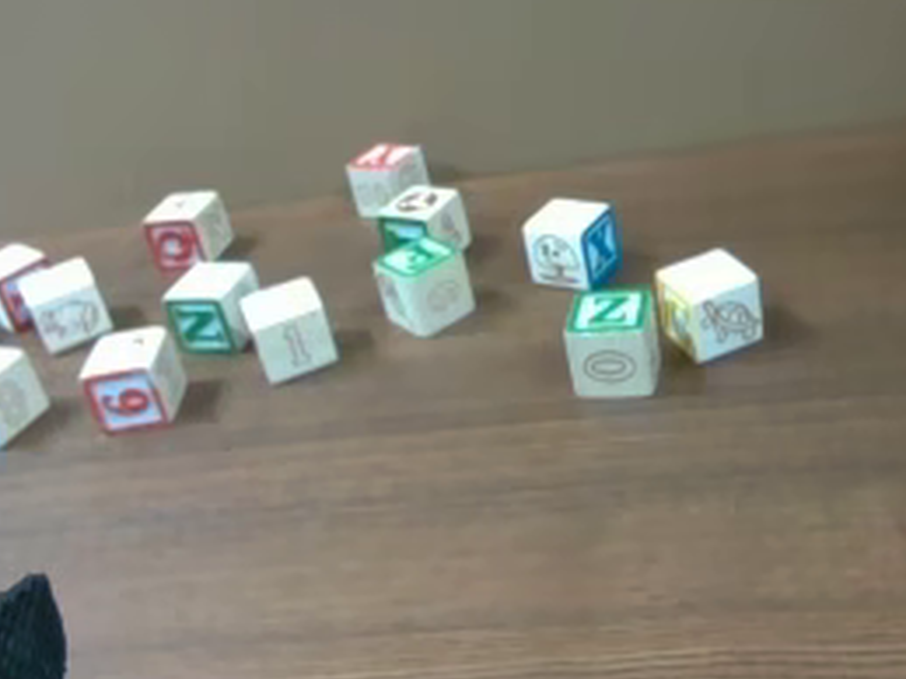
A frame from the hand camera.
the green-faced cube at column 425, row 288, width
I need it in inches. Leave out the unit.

1.5

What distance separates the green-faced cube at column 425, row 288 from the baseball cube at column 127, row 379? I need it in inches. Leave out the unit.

4.9

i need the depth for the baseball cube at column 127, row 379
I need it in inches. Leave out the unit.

17.9

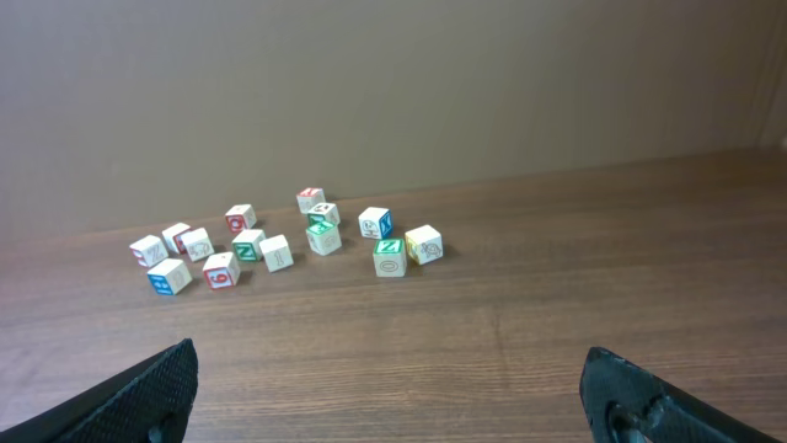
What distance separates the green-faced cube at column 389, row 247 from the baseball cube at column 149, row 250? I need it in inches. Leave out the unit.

13.2

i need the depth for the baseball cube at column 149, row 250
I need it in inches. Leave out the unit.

20.9

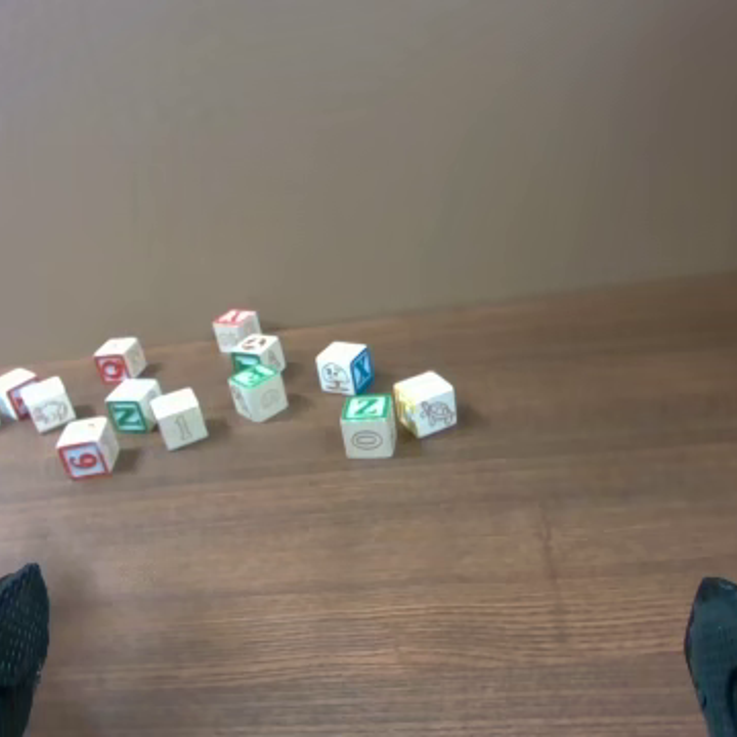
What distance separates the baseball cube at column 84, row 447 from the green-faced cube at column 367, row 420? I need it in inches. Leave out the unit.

7.7

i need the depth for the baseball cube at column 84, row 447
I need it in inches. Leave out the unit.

17.8

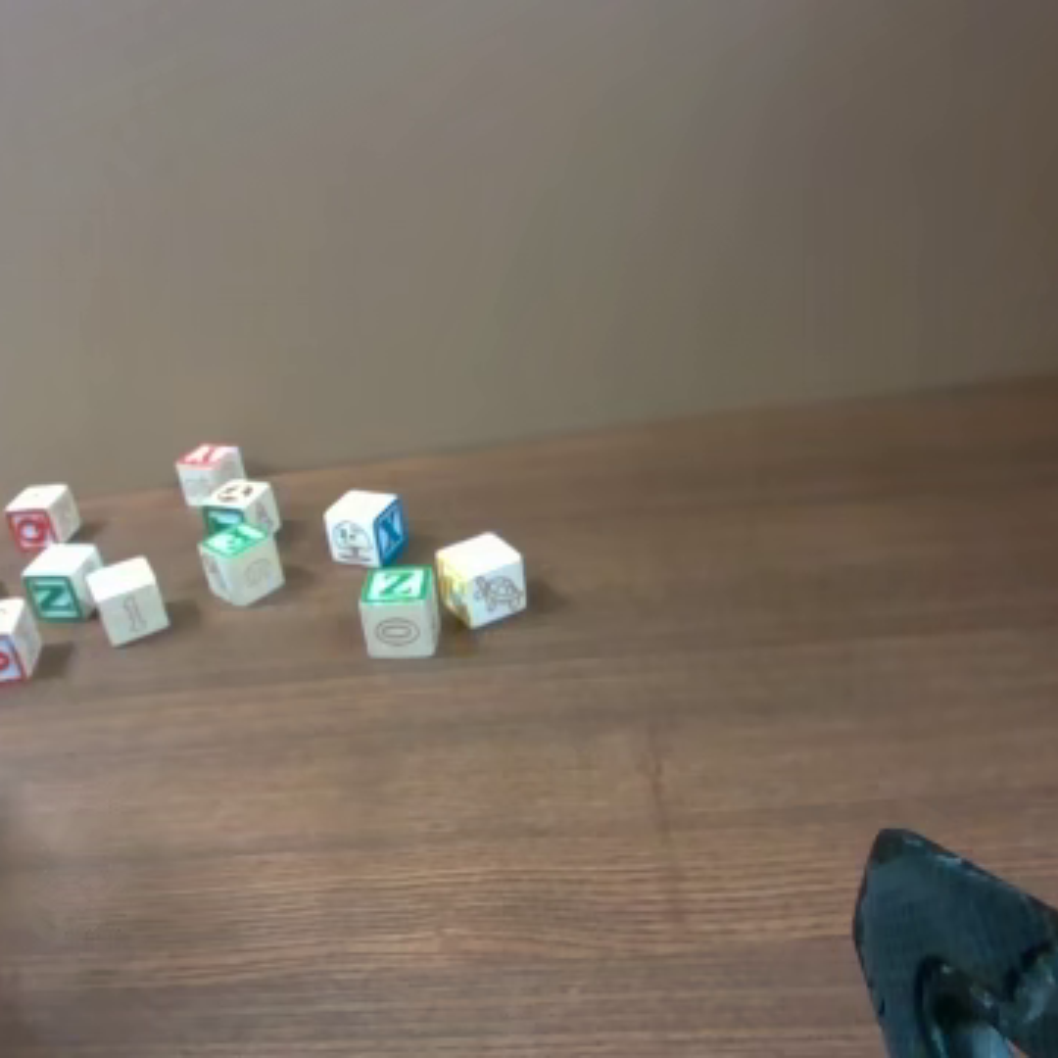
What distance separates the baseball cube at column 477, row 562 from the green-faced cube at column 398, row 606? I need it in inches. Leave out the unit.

1.8

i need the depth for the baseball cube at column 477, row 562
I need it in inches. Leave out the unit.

17.4

